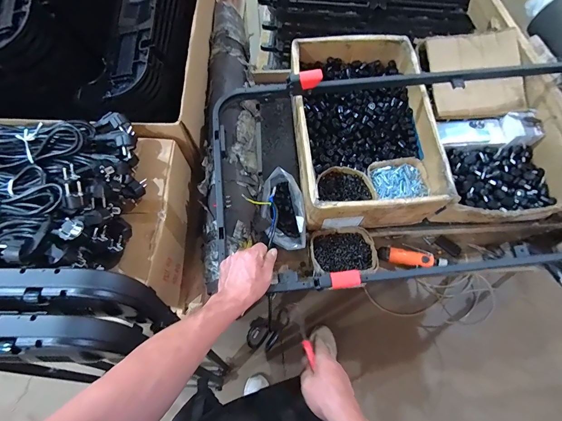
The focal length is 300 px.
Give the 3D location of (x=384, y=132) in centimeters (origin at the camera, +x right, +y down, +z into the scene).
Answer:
(30.9, -23.3, 91.1)

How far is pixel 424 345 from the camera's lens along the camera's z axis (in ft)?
4.523

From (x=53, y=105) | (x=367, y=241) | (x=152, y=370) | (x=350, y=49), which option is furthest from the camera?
(x=350, y=49)

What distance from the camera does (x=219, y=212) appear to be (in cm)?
64.2

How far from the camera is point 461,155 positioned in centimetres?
87.9

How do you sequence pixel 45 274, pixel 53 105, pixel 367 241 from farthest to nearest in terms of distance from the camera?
pixel 367 241 → pixel 53 105 → pixel 45 274

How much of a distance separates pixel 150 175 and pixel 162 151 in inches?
2.32

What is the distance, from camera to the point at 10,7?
0.571 metres

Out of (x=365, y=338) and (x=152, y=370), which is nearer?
(x=152, y=370)

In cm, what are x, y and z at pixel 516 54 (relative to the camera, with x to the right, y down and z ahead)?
(66.2, -44.0, 85.4)

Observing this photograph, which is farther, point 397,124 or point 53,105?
point 397,124

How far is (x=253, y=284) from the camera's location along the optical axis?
53.2cm

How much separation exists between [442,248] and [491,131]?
384mm

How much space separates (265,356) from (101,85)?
1179 mm

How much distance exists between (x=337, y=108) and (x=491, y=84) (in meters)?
0.451

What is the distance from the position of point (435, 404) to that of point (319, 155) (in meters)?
1.238

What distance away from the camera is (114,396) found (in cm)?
34.7

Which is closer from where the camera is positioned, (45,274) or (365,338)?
(45,274)

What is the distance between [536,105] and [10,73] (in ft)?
4.235

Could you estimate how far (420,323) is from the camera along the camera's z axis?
4.702 ft

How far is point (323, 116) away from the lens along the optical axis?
90.4 cm

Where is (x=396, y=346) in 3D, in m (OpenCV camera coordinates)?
(0.513, 0.604, 1.345)

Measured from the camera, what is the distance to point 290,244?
78.9 cm
